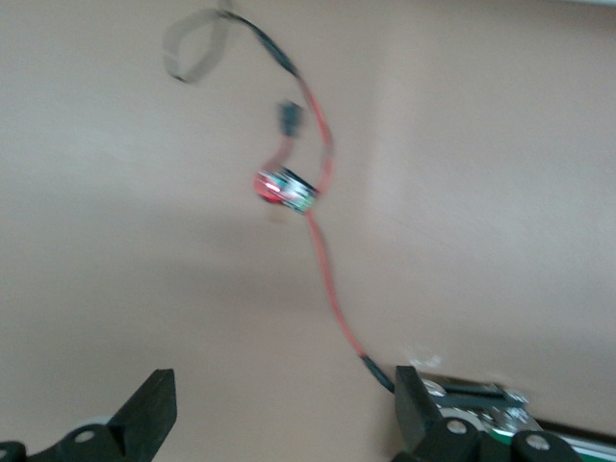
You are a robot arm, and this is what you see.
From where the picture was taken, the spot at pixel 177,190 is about 46.4cm away.
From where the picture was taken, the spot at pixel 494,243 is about 42.4cm away.
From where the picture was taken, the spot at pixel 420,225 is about 43.3cm away.
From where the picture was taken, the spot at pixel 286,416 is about 47.0cm away.
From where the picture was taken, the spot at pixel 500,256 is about 42.5cm away.
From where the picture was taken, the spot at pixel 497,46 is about 40.8cm away.
